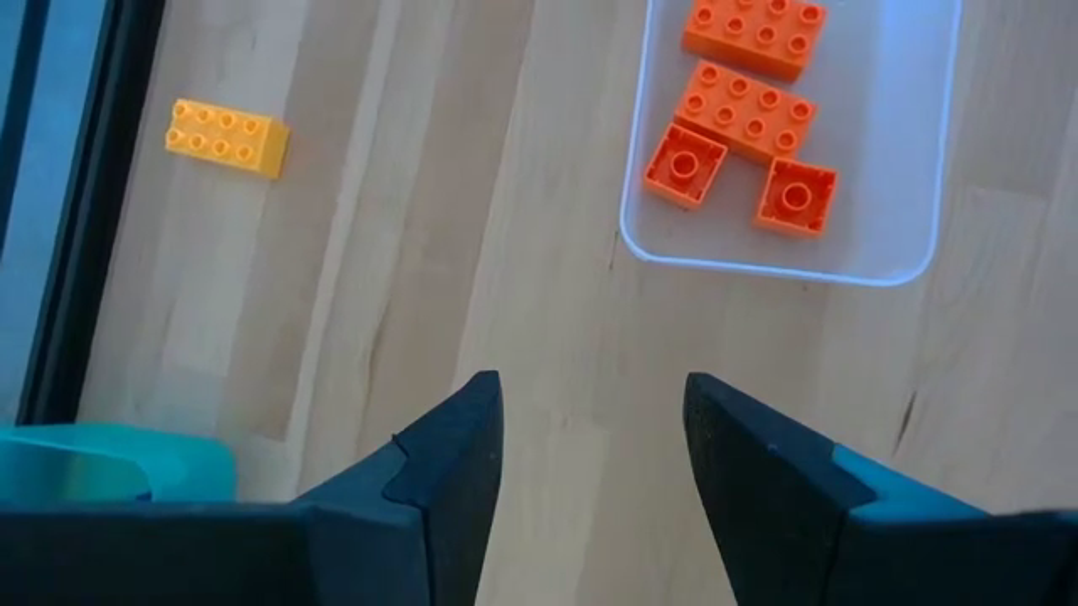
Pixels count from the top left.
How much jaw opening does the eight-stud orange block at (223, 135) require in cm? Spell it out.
Three centimetres
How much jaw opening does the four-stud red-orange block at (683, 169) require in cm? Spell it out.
Three centimetres
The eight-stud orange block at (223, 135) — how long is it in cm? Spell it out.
Seven centimetres
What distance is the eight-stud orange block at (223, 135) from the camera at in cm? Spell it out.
Thirty-two centimetres
